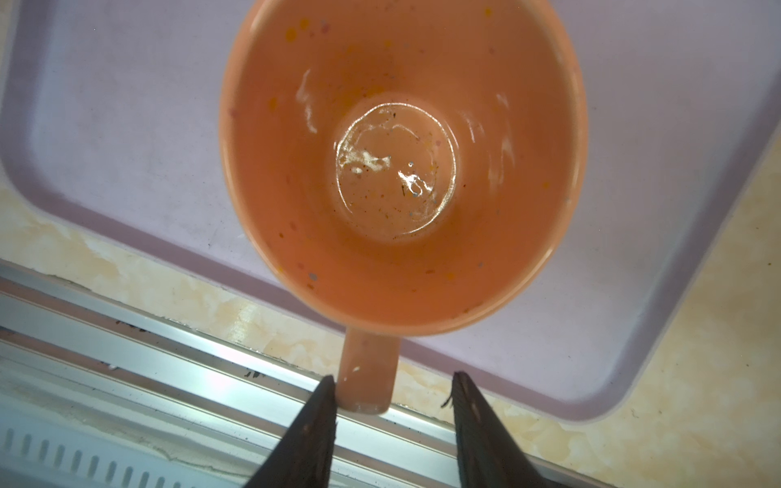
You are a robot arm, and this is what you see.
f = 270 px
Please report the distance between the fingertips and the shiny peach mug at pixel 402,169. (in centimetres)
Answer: Approximately 9.4 cm
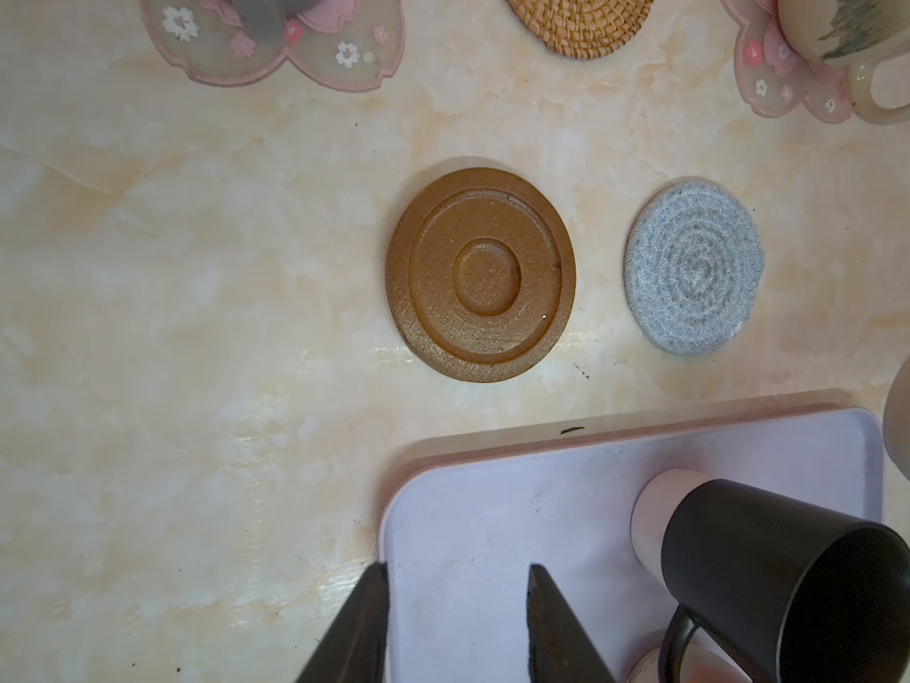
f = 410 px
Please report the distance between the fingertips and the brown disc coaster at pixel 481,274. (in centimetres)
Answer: Approximately 16.4 cm
